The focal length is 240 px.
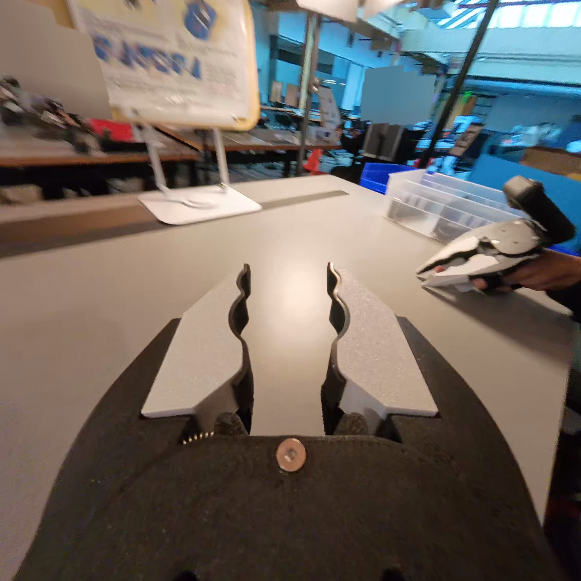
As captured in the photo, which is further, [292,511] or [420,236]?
[420,236]

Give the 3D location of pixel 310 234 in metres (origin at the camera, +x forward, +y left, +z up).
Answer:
(0.509, -0.043, 0.116)

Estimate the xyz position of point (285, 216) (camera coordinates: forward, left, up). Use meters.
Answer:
(0.567, 0.012, 0.172)

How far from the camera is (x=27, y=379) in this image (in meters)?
0.21

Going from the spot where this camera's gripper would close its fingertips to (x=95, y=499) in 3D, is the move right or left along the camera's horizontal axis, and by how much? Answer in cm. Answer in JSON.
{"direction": "left", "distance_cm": 3.8}

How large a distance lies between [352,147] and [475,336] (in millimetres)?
2510

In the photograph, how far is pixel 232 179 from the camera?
3.57 metres

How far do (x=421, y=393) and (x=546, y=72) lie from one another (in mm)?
7951

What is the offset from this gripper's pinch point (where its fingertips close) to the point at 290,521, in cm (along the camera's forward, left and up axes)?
(-11.1, 0.0, -5.6)

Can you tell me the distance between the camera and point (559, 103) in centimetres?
472.8

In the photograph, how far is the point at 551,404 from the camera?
0.26 meters

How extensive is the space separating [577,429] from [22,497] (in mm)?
511

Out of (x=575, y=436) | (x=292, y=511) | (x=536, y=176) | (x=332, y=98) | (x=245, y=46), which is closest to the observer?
(x=292, y=511)

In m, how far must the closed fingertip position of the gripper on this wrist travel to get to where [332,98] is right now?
3.42

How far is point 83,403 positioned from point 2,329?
137mm

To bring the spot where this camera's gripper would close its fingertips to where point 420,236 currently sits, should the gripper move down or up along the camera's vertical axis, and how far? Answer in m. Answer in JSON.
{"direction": "up", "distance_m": 0.114}

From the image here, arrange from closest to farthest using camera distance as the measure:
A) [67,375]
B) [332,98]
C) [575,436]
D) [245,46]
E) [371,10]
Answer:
[67,375]
[575,436]
[245,46]
[371,10]
[332,98]

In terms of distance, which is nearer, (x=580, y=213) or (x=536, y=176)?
(x=580, y=213)

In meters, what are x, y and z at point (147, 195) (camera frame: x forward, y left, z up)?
(0.543, 0.319, 0.213)

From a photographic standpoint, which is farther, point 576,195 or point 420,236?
point 576,195

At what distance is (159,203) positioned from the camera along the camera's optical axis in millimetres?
519

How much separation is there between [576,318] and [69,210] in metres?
0.88

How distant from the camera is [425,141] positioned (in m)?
3.74

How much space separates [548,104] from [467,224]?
7306 millimetres

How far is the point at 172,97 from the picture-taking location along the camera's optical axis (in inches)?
17.91

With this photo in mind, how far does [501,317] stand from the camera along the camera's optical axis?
1.224 ft

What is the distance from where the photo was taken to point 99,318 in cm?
27.4
